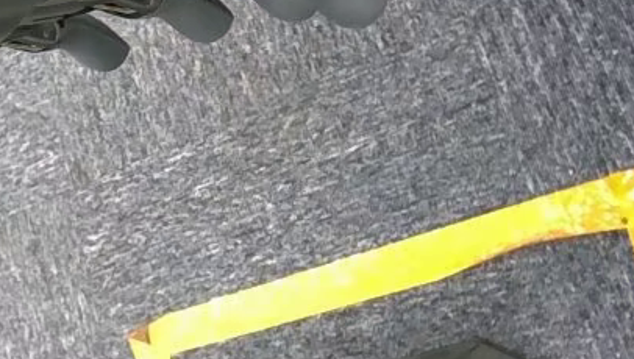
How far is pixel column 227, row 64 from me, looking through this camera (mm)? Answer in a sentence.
It's 566 millimeters away.
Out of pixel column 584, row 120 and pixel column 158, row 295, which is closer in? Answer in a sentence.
The nearer one is pixel column 584, row 120.
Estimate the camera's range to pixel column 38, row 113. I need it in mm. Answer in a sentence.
Its depth is about 637 millimeters.
